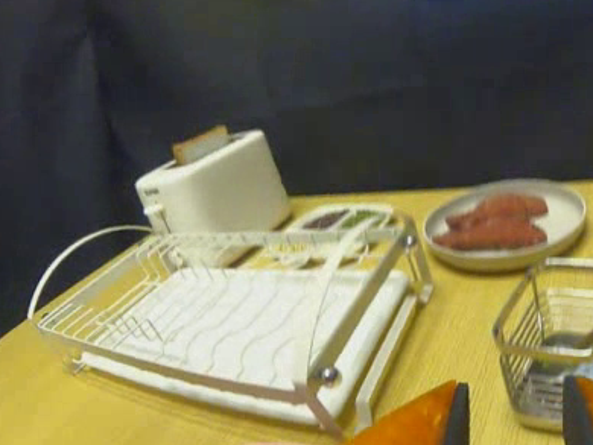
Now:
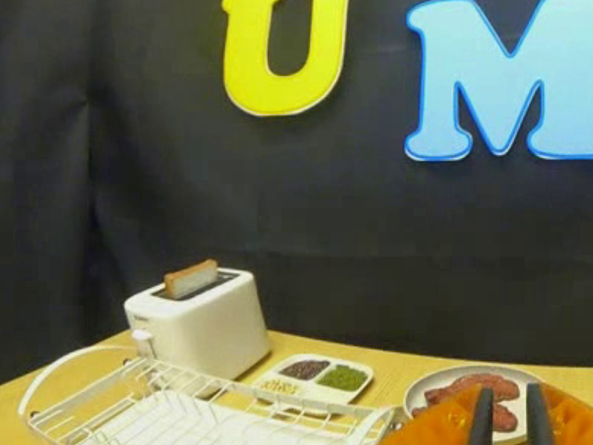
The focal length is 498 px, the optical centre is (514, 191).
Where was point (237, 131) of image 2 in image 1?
[233, 7]
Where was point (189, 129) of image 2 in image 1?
[186, 19]
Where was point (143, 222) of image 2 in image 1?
[156, 122]
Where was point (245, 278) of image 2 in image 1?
[255, 136]
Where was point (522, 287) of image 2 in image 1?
[540, 104]
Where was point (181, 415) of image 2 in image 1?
[201, 286]
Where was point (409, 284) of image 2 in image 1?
[425, 119]
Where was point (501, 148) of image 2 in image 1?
out of view
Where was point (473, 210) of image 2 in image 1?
[478, 29]
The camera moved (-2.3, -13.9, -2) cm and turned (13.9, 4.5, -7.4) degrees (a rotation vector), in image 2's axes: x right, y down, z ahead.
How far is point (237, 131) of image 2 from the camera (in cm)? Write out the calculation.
Match in image 1: (233, 7)
Lens distortion: too large to triangulate
Estimated depth ≈ 80.6 cm
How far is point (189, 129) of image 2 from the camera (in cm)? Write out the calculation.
Match in image 1: (186, 19)
Lens distortion: too large to triangulate
Estimated depth ≈ 81.6 cm
